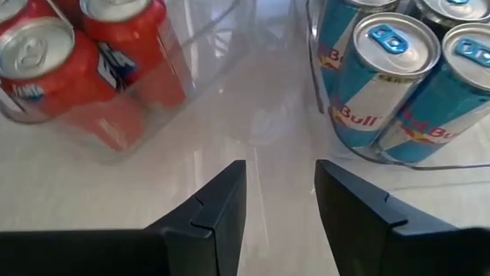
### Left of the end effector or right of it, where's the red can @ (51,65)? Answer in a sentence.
To grasp the red can @ (51,65), the jaws have to slide left.

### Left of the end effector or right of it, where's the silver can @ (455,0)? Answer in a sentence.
To grasp the silver can @ (455,0), the jaws have to slide right.

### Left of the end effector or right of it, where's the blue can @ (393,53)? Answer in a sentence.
To grasp the blue can @ (393,53), the jaws have to slide right.

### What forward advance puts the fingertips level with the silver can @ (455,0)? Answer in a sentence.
Along the tool axis, the silver can @ (455,0) sits beyond the tool tip by 11.3cm.

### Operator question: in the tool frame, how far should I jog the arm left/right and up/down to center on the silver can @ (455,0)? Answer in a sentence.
The alignment correction needed for the silver can @ (455,0) in the gripper frame is 12.3cm right and 6.7cm up.

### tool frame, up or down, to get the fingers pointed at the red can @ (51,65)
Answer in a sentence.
In gripper coordinates, pointing straight at the red can @ (51,65) requires the gripper to move up.

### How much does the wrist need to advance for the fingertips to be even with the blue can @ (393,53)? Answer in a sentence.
The forward distance from the fingertips along the gripper's pointing direction to the blue can @ (393,53) is 8.0cm.

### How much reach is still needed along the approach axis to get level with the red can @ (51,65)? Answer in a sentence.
Along the gripper's pointing direction, the red can @ (51,65) lies ahead of the fingertips by 8.5cm.

